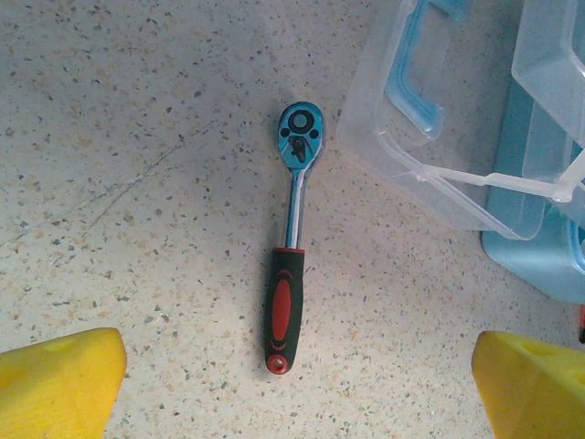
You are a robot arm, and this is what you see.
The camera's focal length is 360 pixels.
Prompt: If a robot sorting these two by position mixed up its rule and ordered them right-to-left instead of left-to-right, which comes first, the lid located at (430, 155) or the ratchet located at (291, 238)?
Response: the lid

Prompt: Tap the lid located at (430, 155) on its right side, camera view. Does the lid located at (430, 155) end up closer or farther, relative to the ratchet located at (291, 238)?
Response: closer

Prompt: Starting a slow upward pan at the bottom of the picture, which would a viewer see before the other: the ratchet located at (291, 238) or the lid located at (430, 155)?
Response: the ratchet

